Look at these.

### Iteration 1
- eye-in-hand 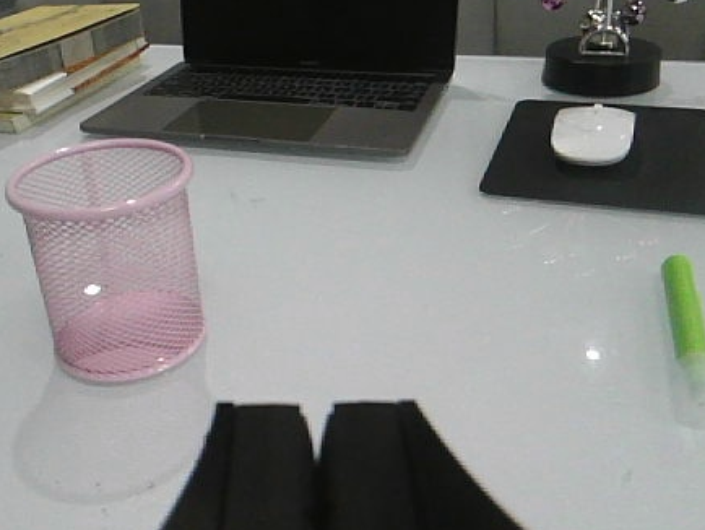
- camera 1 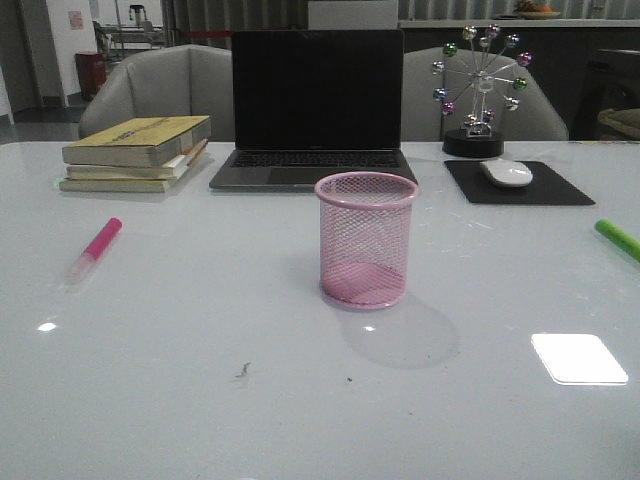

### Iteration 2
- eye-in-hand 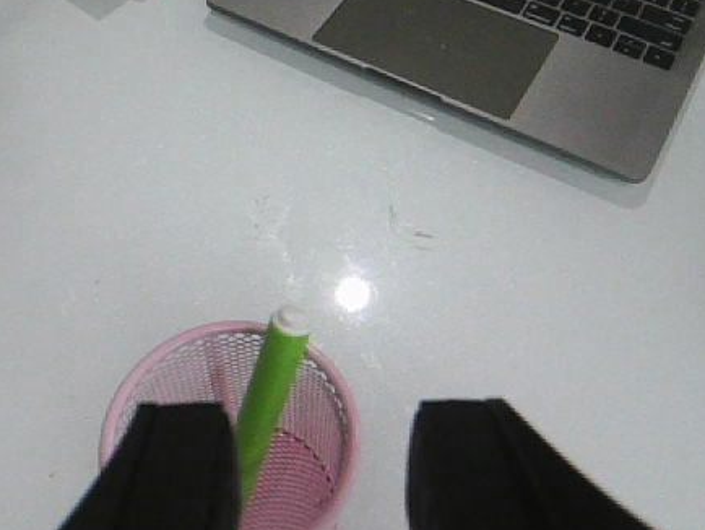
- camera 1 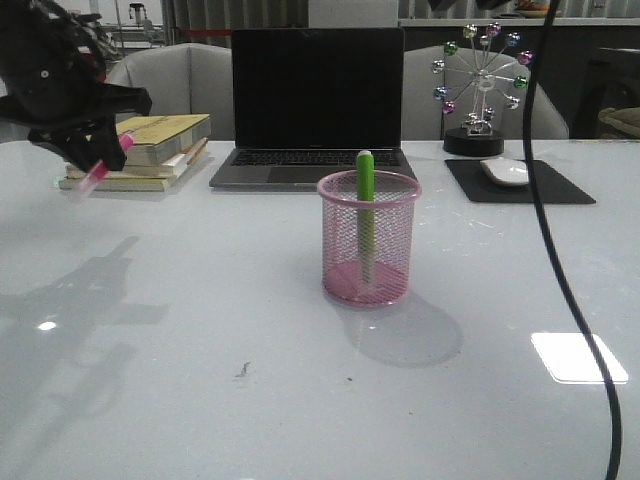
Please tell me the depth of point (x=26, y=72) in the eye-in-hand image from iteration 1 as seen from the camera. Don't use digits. Seventy-two centimetres.
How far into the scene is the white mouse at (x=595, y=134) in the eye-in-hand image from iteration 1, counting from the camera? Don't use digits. Sixty-one centimetres.
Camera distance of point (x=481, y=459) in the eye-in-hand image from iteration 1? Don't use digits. Thirty-five centimetres.
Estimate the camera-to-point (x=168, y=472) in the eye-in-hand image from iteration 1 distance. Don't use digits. Thirty-five centimetres.
